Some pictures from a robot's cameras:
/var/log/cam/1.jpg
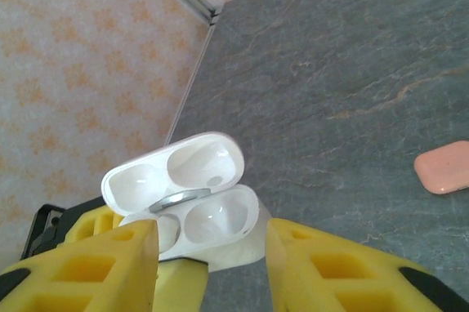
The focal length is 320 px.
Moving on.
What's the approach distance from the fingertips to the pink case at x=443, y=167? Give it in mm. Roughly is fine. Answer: 195mm.
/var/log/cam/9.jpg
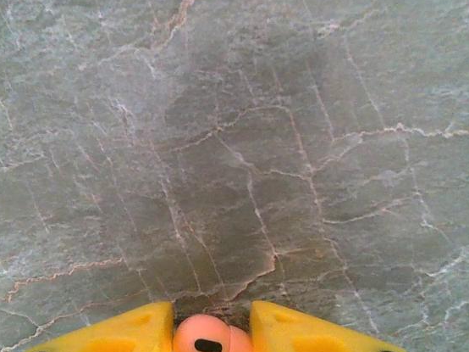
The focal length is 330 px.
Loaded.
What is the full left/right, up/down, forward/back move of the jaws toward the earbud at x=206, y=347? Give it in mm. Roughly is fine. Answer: Left: 2mm, down: 1mm and back: 9mm.
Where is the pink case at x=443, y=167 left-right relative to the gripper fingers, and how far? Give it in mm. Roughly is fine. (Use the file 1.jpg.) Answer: Right: 234mm.
